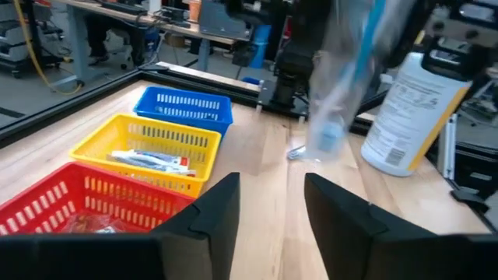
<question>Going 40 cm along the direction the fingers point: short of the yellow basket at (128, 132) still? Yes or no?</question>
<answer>No.</answer>
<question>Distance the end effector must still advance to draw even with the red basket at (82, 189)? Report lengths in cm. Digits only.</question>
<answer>13.3</answer>
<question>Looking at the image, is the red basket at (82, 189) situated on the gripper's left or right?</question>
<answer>left</answer>
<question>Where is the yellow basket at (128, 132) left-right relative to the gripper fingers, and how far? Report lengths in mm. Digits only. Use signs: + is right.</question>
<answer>-193</answer>
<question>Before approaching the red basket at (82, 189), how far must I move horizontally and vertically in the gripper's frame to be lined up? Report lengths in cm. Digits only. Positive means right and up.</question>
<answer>(-18.9, -8.1)</answer>
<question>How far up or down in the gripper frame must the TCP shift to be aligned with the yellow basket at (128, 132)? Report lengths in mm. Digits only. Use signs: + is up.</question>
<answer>-58</answer>
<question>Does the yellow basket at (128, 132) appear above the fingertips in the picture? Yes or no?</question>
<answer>Yes.</answer>
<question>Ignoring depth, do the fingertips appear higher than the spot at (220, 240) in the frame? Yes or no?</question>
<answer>Yes.</answer>
